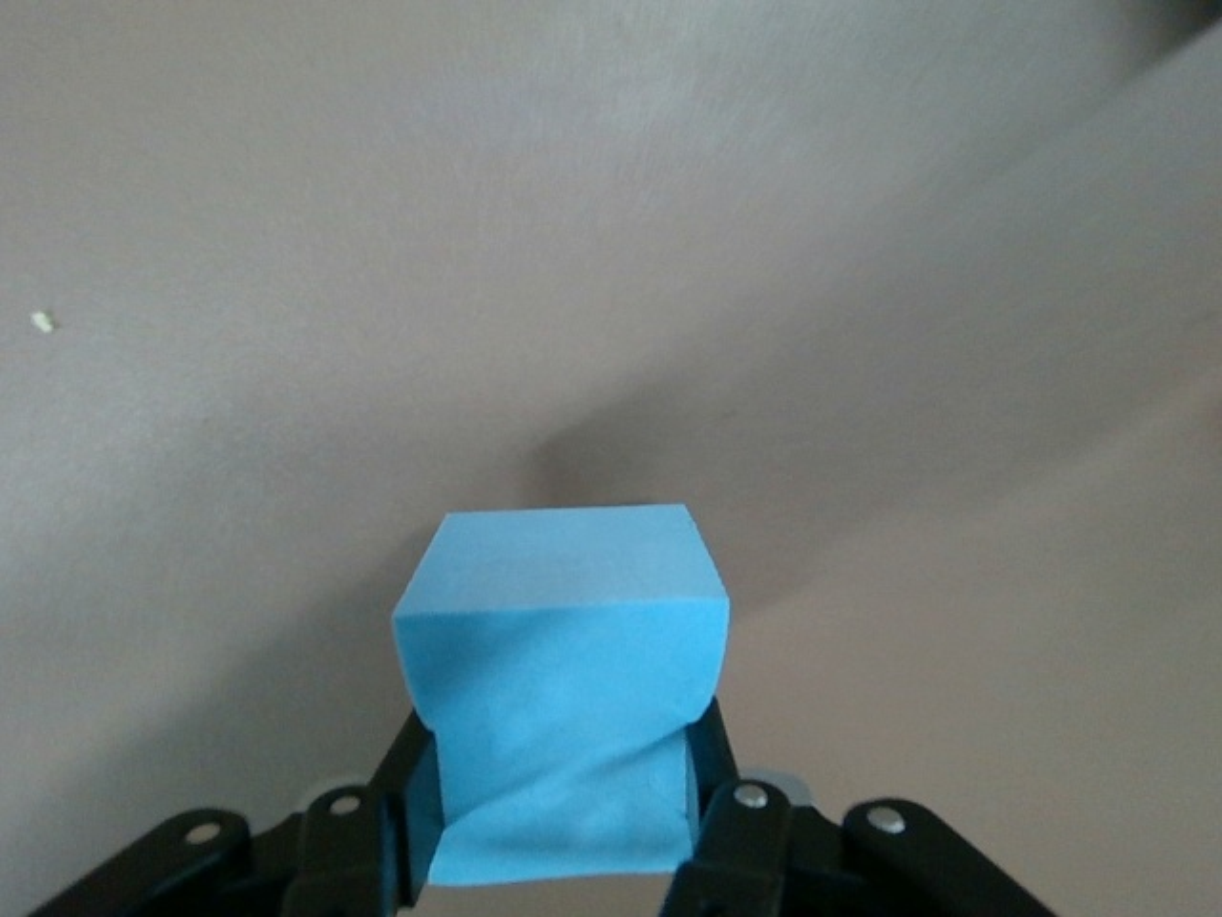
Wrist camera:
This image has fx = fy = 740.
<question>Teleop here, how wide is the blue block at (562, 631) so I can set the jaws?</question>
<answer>Just about 5.7 centimetres.</answer>
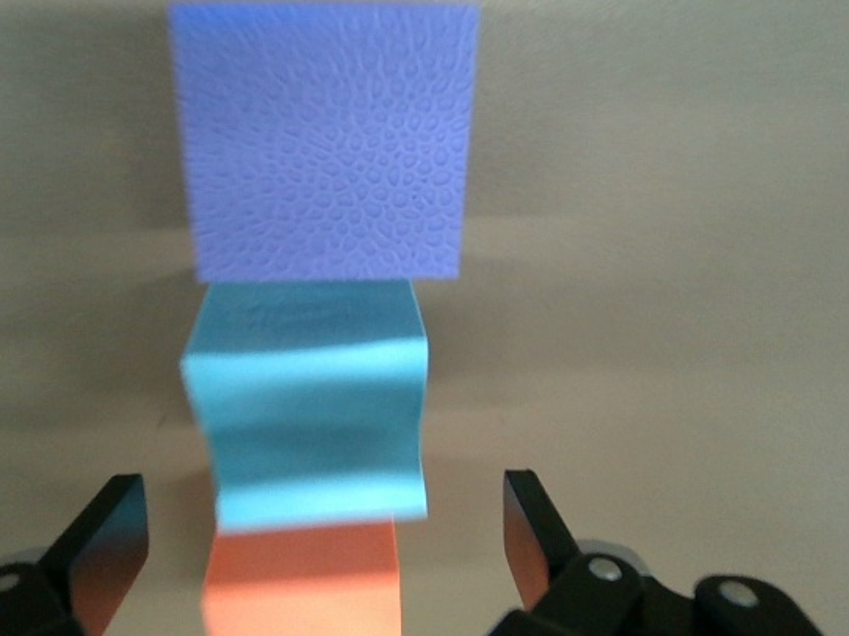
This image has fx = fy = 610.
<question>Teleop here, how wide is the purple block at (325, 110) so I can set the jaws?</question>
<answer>Just about 6.0 centimetres.</answer>
